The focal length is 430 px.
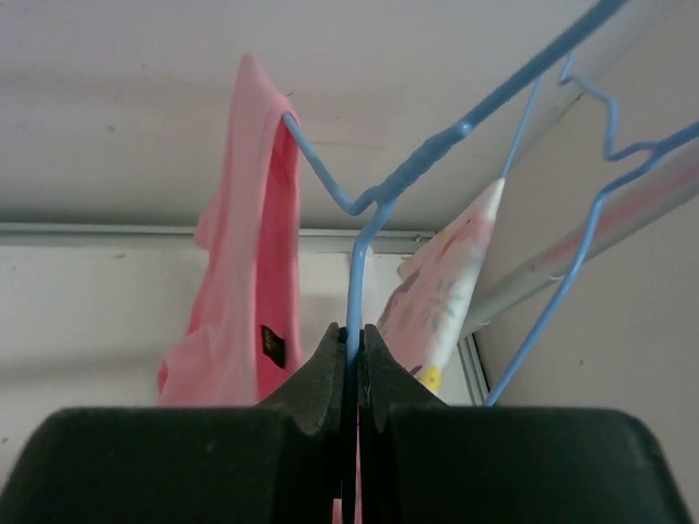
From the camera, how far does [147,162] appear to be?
1.556 ft

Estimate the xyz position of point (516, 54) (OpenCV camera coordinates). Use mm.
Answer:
(168, -220, 443)

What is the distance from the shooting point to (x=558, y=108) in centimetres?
52.3

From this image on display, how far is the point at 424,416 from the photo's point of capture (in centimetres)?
3.4

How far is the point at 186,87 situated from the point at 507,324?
525 mm

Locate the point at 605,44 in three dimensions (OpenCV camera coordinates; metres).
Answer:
(0.262, -0.231, 0.444)

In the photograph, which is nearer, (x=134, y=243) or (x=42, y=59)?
(x=42, y=59)

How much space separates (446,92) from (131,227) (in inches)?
16.52

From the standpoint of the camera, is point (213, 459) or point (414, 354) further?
point (414, 354)

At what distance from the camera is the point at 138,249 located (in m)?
0.528

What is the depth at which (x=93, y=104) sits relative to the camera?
1.294 feet

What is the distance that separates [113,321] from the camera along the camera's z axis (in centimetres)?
47.9

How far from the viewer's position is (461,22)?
395mm

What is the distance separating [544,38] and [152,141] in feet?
1.374

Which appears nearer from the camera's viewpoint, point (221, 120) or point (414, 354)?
point (414, 354)

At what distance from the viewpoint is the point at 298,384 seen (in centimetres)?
9.0

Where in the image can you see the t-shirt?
[246, 241]

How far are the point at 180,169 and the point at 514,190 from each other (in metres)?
0.449
